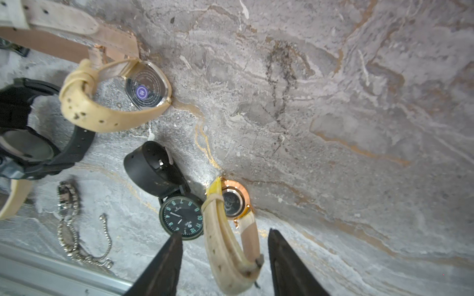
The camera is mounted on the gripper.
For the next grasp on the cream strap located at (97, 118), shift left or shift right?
Confirmed: left.
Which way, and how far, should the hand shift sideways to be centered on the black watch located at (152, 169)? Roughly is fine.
Close to 6 cm left.
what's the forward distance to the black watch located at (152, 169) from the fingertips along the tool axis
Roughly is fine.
4 cm along the approach axis.
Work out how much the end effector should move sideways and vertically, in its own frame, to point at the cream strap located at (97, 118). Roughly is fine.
Go 6 cm left and 6 cm up.
